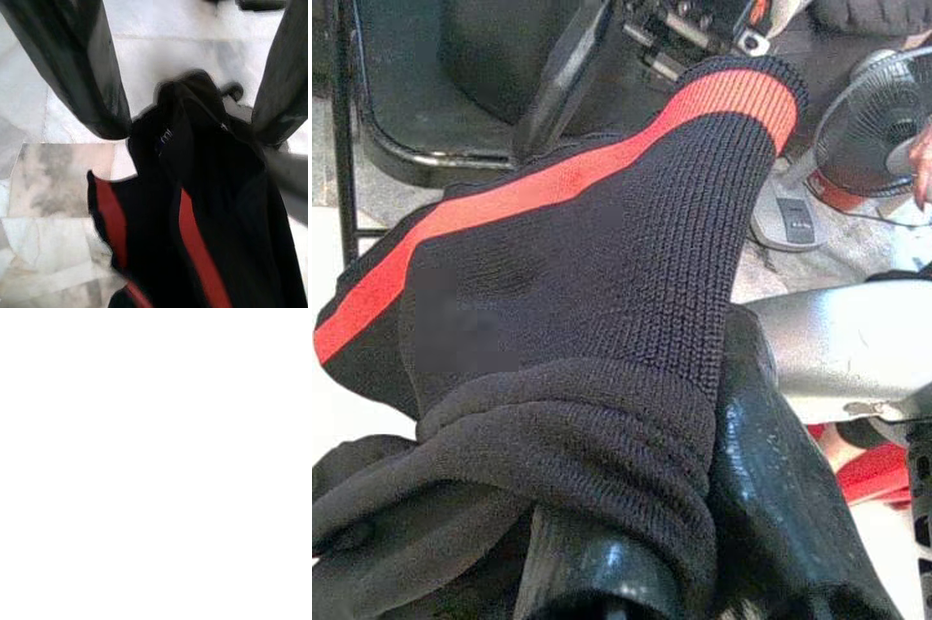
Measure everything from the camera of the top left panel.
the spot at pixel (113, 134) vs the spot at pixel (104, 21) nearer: spot at pixel (104, 21)
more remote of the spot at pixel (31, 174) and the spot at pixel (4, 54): spot at pixel (31, 174)
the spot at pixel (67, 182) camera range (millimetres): 872
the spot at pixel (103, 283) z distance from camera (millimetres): 1100
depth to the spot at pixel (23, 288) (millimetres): 1109
